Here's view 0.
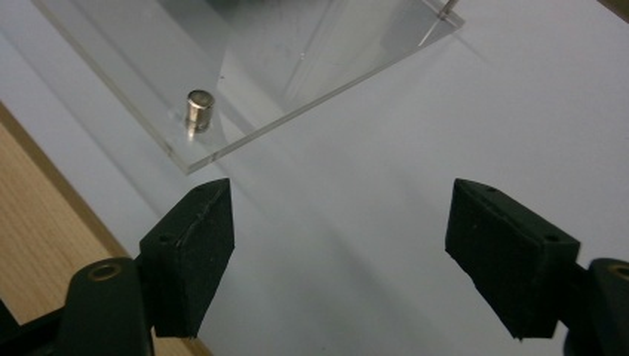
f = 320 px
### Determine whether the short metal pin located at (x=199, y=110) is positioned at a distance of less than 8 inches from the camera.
yep

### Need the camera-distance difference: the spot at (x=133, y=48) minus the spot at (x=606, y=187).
about -2.0 inches

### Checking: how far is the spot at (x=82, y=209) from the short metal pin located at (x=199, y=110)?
about 2.5 inches

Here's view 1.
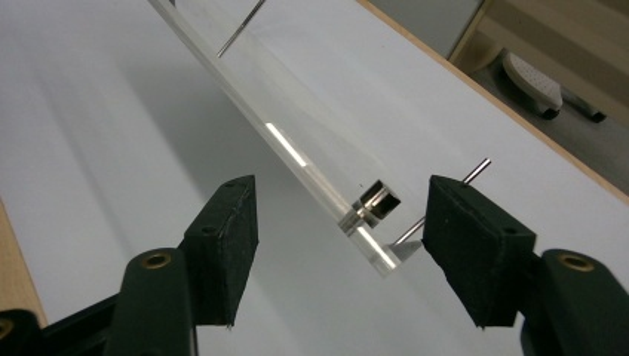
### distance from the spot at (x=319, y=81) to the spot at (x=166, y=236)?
about 9.4 inches

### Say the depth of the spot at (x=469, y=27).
about 52.3 inches

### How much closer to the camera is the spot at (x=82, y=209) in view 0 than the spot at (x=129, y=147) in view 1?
5.1 inches

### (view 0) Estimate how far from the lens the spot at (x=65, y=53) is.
about 6.0 inches

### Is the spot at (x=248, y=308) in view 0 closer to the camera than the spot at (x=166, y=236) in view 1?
yep

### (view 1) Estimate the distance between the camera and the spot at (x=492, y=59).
about 70.9 inches

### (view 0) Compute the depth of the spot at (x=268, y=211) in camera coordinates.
about 5.5 inches

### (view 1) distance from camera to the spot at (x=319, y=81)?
about 14.7 inches

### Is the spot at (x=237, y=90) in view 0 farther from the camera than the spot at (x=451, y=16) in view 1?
nope

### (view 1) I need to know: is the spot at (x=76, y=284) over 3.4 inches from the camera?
yep

